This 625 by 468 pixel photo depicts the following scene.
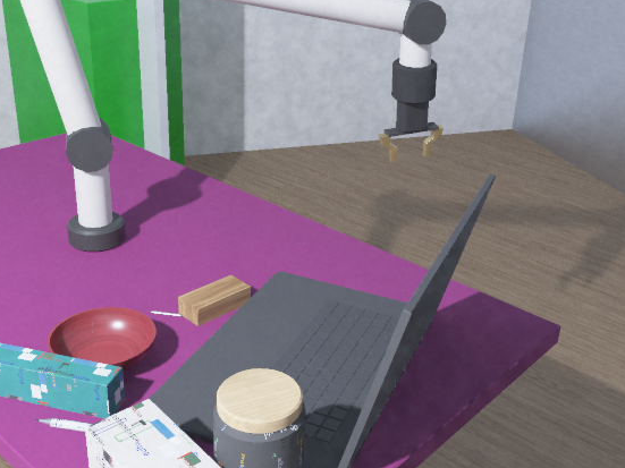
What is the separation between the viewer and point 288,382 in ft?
2.37

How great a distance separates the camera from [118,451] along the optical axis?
27.89 inches

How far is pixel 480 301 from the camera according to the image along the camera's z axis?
110.8cm

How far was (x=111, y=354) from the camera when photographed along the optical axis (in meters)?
0.96

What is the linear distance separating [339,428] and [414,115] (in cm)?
60.3

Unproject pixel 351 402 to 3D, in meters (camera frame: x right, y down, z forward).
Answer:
(0.043, 0.189, 0.877)

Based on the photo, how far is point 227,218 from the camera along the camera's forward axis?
1326mm

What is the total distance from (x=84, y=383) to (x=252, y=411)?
0.25 m

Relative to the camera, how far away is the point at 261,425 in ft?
2.21

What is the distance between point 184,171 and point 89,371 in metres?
0.70

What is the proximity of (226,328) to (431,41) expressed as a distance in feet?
1.78

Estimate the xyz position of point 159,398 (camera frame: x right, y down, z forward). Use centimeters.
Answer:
(-17.0, 18.3, 87.5)

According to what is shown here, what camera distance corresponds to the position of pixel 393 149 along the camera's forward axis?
4.260ft

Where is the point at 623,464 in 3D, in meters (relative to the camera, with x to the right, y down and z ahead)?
(0.781, 0.578, 1.956)

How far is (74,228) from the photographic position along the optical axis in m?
1.19

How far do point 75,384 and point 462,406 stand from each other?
43.2 cm

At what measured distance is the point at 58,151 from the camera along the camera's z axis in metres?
1.58
